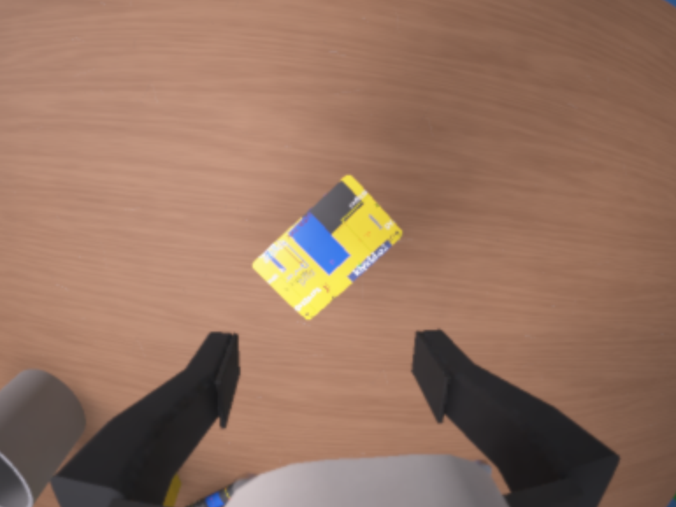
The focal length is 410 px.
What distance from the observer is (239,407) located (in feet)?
0.94

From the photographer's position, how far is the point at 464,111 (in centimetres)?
25.3

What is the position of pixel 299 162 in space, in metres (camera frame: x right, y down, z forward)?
(-0.024, -0.056, 0.250)

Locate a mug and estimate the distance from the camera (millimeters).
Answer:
[21, 435], 201 millimeters

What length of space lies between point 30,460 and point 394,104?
0.34 metres

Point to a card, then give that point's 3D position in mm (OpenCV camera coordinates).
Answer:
[327,248], at (-7, -3, 264)

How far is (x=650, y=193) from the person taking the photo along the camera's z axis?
0.934 feet

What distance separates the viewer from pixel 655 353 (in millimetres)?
328

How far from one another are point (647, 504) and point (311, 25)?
712mm

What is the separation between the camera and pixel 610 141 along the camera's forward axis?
27.0 centimetres

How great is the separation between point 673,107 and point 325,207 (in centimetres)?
32.6

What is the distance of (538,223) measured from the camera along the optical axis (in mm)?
278

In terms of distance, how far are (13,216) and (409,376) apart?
1.043 feet

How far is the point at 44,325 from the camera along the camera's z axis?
10.14 inches

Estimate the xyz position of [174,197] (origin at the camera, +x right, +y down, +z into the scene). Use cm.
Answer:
(-10.4, -3.5, 24.7)

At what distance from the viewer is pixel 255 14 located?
22.5 centimetres
